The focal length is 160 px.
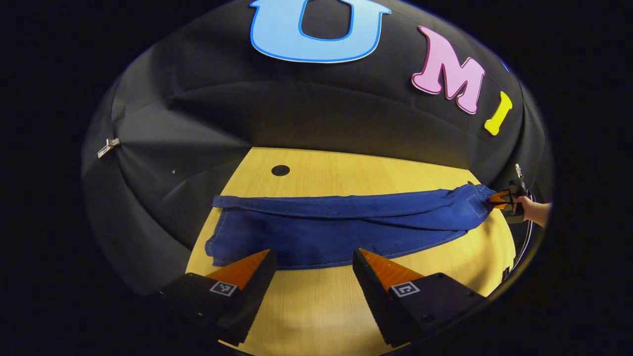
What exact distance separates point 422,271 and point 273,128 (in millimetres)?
569

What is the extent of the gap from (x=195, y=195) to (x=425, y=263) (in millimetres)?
724

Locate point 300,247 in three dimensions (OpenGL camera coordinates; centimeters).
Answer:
(-2.8, -14.0, -26.8)

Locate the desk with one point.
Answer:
(346, 173)

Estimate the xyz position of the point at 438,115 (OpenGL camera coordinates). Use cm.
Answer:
(37.6, 22.8, -33.9)

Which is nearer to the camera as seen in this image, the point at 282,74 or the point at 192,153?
the point at 282,74

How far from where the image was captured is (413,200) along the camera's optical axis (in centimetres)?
37.5

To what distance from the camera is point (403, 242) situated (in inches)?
11.13

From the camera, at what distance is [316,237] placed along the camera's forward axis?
11.40 inches

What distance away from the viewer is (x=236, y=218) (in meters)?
0.30

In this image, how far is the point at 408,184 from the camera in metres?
0.46

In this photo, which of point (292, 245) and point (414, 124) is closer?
point (292, 245)

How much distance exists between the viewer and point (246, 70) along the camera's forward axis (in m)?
0.26

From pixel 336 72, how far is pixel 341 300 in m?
0.51

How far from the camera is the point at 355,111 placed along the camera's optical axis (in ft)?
1.23

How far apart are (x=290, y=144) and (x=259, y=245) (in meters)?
0.37

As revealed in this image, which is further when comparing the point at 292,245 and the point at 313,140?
the point at 313,140

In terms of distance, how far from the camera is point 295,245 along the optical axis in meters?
0.27

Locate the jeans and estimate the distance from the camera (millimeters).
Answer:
(341, 232), 301 millimeters

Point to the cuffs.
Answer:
(220, 232)
